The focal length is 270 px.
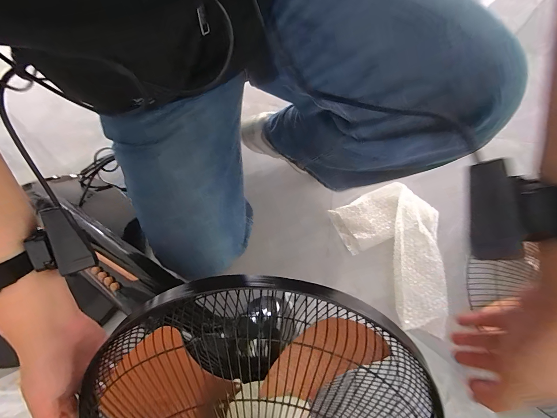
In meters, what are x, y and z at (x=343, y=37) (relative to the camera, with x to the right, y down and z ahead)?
(0.068, -0.179, 0.285)

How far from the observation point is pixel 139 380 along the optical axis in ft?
1.09

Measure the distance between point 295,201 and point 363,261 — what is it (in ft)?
0.71

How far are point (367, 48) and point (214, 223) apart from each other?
330 millimetres

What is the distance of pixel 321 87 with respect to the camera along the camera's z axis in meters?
0.32

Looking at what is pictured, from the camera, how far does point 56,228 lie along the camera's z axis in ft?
0.91

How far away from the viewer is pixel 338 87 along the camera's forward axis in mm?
306

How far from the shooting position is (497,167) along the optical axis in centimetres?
18.8

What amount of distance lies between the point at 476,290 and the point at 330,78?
51.4 cm

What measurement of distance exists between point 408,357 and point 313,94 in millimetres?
324

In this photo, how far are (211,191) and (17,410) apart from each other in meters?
0.41

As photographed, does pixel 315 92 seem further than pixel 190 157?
No

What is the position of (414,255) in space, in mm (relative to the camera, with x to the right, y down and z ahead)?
(303, 105, 610)

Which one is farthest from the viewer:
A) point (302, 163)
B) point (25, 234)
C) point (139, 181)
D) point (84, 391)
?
point (302, 163)

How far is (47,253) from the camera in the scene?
26.8 cm

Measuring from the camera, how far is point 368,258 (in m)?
0.61

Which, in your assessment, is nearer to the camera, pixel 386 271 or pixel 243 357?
pixel 243 357

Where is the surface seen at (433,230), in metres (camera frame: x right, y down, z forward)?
(0.370, 0.051, 0.651)

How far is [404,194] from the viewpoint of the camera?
0.66m

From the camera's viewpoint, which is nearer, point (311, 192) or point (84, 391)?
point (84, 391)

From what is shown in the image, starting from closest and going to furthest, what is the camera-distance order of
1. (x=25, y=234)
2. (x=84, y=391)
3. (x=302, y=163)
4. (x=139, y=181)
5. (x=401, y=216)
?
(x=25, y=234), (x=84, y=391), (x=139, y=181), (x=302, y=163), (x=401, y=216)

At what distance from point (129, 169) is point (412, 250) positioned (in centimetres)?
58.8

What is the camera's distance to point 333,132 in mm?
361
